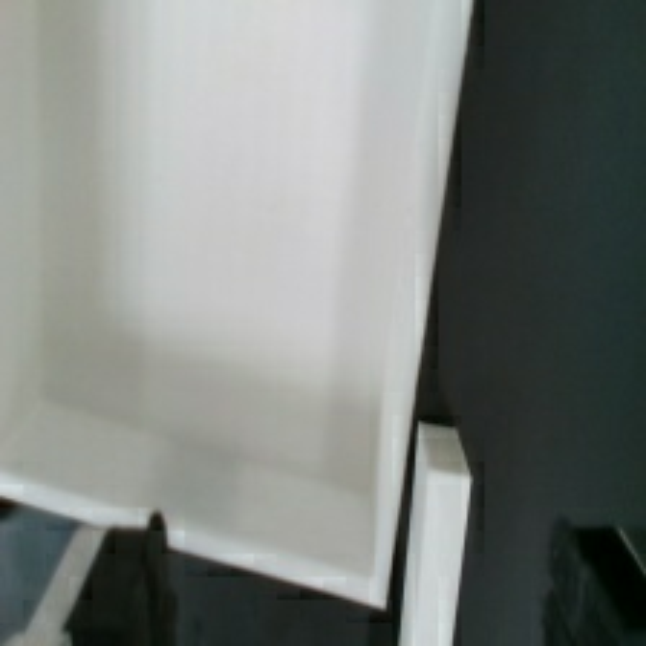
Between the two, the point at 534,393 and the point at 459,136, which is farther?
the point at 534,393

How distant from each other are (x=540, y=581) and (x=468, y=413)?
0.249 ft

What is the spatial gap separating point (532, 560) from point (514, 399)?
0.059 meters

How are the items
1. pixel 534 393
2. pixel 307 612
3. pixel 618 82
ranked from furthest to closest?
pixel 307 612 → pixel 534 393 → pixel 618 82

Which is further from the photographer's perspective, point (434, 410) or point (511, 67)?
point (434, 410)

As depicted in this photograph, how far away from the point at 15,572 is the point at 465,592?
0.269 metres

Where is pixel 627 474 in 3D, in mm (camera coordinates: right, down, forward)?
(166, 49, 252)

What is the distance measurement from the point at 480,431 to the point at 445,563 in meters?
0.047

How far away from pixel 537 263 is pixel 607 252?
34mm

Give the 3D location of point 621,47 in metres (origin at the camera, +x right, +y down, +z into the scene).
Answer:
(0.137, -0.071, 0.212)

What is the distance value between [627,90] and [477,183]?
0.072 m

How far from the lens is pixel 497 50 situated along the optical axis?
214 mm

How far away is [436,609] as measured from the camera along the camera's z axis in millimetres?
234

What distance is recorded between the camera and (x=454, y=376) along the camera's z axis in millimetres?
245

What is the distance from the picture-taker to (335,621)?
27.5 cm

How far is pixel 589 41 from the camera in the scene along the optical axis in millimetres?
212

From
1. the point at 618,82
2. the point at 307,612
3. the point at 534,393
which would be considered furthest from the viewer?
the point at 307,612

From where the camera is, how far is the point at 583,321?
0.777 ft

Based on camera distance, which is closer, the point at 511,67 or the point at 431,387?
the point at 511,67

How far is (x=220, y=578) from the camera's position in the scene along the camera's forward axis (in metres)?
0.271

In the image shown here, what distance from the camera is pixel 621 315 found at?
236 mm

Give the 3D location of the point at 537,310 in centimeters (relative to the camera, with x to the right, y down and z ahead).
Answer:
(10.9, -0.2, 23.7)

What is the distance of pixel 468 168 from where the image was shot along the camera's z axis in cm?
22.4
